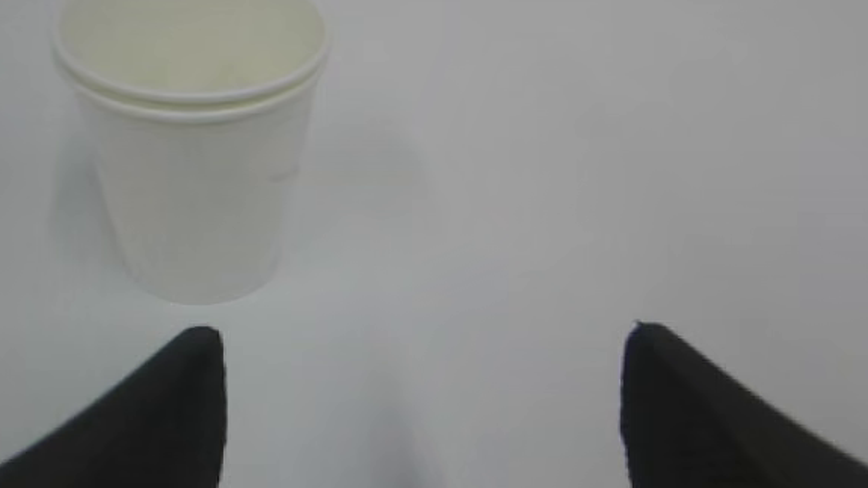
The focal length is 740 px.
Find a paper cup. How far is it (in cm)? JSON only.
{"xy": [192, 65], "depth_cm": 23.3}
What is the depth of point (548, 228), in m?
0.295
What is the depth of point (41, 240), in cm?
25.2
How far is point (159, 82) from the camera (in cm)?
22.8
